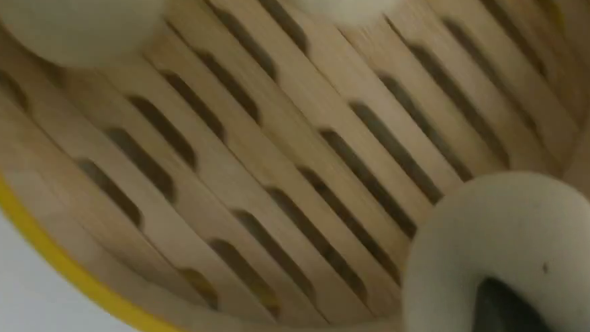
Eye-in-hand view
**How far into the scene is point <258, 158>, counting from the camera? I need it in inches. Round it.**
approximately 8 in

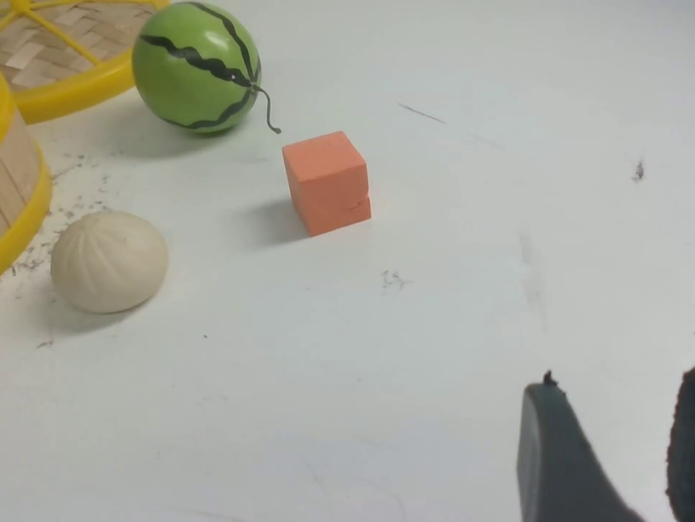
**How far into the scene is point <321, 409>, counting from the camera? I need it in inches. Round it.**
approximately 10 in

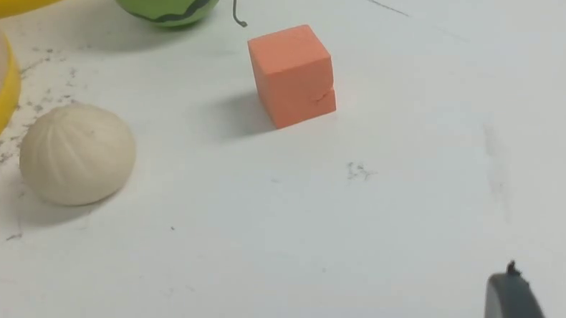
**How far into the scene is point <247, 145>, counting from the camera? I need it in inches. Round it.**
approximately 13 in

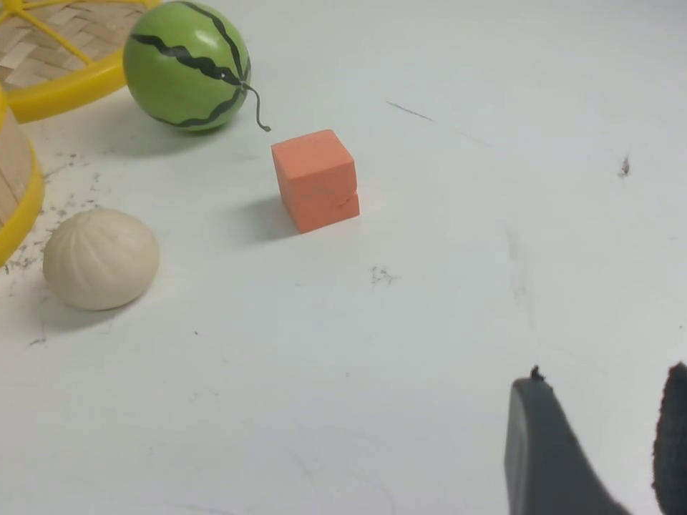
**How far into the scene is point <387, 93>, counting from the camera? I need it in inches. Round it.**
approximately 18 in

